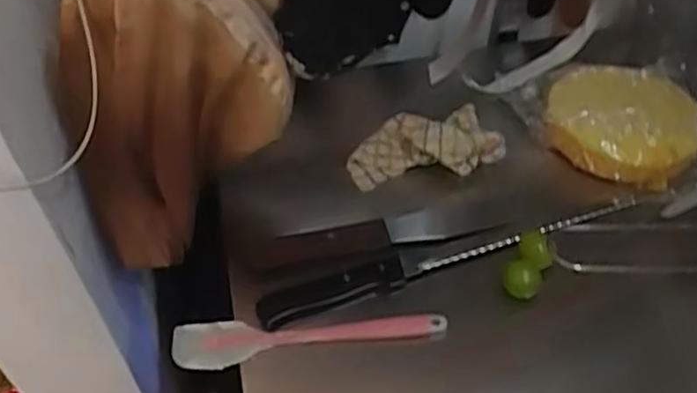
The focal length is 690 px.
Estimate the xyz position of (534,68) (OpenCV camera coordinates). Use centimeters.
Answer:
(20.5, -14.1, 75.8)

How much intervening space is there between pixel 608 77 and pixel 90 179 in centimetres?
49.6

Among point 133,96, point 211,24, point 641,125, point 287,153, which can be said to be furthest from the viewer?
point 287,153

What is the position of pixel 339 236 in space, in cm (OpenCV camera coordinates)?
(-0.8, 3.5, 60.7)

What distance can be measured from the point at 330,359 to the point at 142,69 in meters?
0.265

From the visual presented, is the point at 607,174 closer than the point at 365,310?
No

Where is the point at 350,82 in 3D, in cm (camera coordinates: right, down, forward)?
(0.2, -13.5, 81.7)

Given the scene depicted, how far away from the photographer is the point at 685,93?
658mm

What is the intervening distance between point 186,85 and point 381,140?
8.26 inches

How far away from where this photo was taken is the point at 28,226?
1.687 feet

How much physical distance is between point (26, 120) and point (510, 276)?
19.05 inches

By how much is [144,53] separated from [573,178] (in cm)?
40.5

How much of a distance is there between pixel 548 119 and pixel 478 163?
8.0 centimetres

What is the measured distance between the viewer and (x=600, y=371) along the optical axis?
0.614m

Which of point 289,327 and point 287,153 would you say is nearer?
point 289,327

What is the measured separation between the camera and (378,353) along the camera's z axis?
54.1 cm

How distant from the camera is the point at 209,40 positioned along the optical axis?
1.631ft

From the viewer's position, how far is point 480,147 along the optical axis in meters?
0.645

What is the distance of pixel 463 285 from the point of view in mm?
585

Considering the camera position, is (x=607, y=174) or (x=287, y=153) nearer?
(x=607, y=174)

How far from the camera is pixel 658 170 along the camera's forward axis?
619 millimetres

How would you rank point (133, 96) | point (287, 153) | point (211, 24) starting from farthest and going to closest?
point (287, 153) → point (133, 96) → point (211, 24)

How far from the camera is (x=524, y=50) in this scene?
0.809 m
